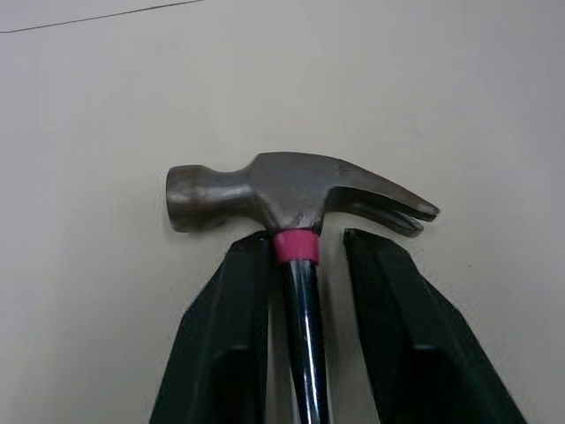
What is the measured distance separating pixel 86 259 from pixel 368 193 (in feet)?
0.28

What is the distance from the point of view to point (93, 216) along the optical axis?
0.11m

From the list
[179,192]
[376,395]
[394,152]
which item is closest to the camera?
[376,395]

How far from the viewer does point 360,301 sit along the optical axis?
0.269ft

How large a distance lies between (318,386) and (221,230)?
5.2 cm

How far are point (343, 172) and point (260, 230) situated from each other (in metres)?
0.03

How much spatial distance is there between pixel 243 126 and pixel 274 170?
0.120 feet

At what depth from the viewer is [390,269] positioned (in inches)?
2.84

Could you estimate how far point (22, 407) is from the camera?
0.09 metres

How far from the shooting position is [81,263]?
4.15 inches

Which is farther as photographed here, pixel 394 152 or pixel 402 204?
pixel 394 152

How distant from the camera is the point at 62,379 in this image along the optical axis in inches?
3.66

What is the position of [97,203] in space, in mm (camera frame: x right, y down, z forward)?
(-59, -3, 113)

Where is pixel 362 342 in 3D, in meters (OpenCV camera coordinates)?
(0.019, 0.030, 0.080)

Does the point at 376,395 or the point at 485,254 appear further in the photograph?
the point at 485,254

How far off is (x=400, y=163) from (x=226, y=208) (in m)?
0.06

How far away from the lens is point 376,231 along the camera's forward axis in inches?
4.09

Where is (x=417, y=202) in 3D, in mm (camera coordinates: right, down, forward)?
(38, -3, 96)

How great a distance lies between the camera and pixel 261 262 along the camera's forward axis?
81 mm

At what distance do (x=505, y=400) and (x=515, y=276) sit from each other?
0.06 metres

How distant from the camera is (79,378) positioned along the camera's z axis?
9.3cm

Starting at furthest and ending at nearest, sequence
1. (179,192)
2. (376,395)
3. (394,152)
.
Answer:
(394,152), (179,192), (376,395)
